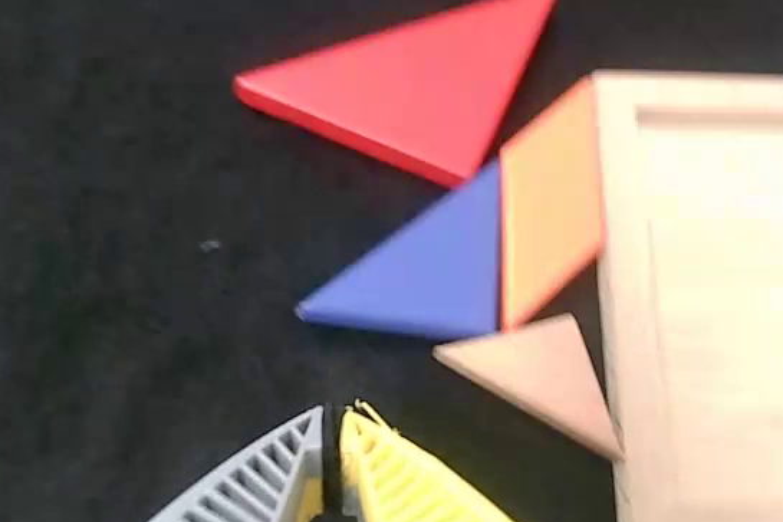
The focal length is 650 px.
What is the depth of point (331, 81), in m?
0.175
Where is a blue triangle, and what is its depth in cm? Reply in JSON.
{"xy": [423, 276], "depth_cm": 15.9}
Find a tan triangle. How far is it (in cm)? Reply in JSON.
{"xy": [538, 381], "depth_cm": 15.3}
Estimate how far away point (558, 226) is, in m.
0.163
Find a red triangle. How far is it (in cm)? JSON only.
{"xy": [415, 82], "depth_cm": 17.5}
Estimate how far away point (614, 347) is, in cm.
15.7
